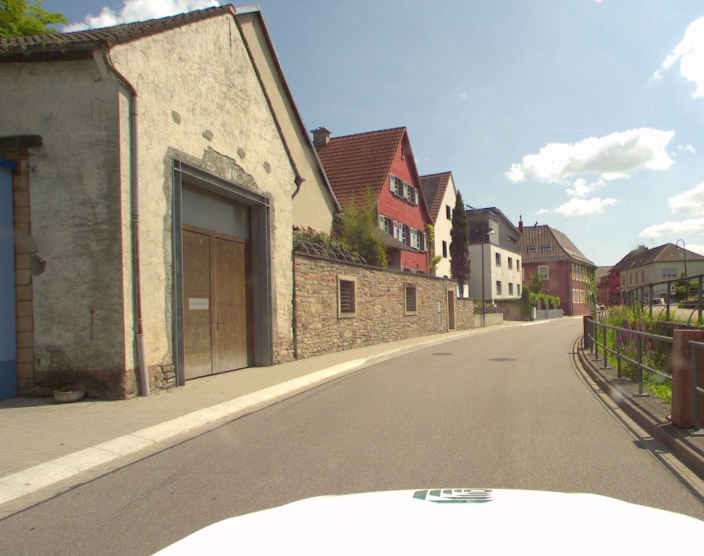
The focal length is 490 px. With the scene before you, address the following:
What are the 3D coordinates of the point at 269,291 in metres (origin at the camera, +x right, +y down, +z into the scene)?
(-1.94, 0.34, 12.89)

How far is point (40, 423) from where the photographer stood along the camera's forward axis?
7.16 m

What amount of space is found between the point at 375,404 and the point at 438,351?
9303 mm

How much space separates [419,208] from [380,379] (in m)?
20.9

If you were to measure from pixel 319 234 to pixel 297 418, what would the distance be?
10669 millimetres

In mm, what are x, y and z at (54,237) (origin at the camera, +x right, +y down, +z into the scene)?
(-4616, -615, 8960)

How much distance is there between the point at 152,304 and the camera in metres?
9.25

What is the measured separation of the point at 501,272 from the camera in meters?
49.0

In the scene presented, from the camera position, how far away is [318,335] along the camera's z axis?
14.9 metres

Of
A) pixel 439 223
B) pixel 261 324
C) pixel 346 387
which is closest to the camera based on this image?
pixel 346 387

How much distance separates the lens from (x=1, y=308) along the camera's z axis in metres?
8.91

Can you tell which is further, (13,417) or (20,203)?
(20,203)

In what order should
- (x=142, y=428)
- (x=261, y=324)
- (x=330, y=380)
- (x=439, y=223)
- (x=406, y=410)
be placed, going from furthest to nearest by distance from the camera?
(x=439, y=223)
(x=261, y=324)
(x=330, y=380)
(x=406, y=410)
(x=142, y=428)

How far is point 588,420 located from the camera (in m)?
5.92

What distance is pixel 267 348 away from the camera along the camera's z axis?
12672 millimetres

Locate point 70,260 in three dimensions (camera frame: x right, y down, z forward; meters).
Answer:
(-4.36, -0.24, 8.86)

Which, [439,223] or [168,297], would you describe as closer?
[168,297]

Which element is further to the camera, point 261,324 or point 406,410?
point 261,324

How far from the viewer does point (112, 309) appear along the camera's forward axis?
864 centimetres

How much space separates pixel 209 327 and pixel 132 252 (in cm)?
293

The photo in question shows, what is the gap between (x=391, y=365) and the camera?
13012 mm

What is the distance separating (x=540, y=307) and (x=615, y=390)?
1616 inches

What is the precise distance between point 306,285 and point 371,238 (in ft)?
19.3
